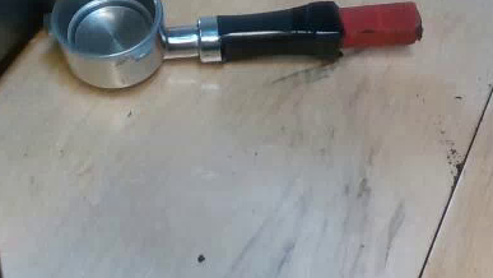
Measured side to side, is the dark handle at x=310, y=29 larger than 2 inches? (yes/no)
no

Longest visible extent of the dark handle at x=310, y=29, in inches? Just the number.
2.7

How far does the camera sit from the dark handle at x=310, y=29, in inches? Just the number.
17.0

